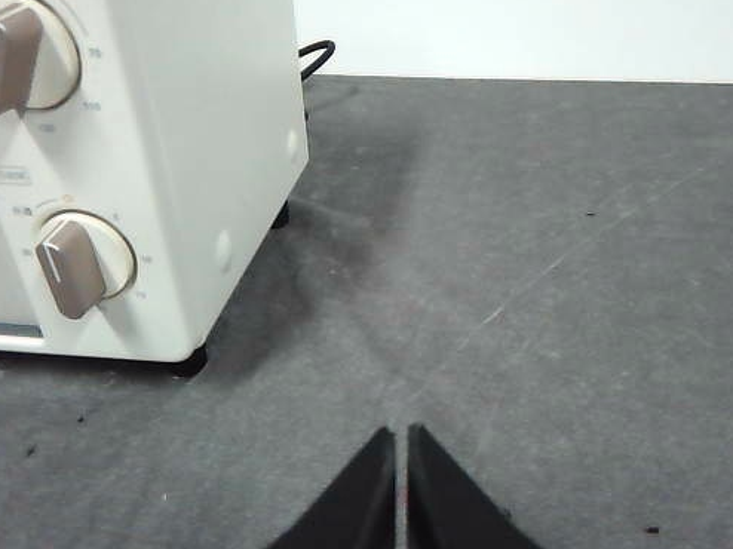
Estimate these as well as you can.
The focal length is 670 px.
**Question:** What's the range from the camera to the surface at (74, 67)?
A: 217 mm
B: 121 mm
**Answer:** A

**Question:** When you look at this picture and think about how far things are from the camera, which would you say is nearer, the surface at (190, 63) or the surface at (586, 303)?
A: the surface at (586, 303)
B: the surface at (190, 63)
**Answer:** B

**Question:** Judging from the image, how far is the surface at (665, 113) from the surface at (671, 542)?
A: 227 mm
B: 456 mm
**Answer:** B

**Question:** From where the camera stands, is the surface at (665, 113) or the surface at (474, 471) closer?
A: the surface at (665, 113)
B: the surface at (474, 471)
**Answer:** B

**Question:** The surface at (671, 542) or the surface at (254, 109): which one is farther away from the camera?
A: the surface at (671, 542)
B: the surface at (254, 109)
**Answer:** B

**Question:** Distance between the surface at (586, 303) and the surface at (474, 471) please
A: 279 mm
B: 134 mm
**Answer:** B

